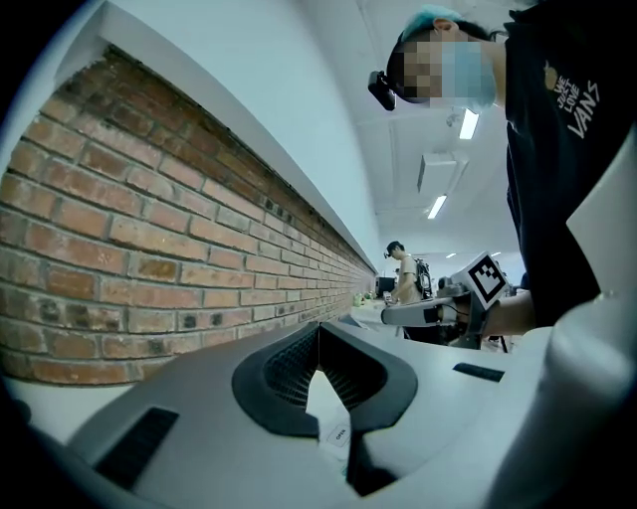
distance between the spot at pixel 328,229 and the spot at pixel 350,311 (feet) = 3.9
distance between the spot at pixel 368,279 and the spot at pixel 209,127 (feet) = 11.3
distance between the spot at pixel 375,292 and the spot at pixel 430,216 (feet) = 8.0
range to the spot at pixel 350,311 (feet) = 5.9
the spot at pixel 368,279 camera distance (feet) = 10.7
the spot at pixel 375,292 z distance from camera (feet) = 11.2
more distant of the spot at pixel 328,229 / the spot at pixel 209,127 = spot at pixel 328,229
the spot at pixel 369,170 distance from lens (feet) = 8.3
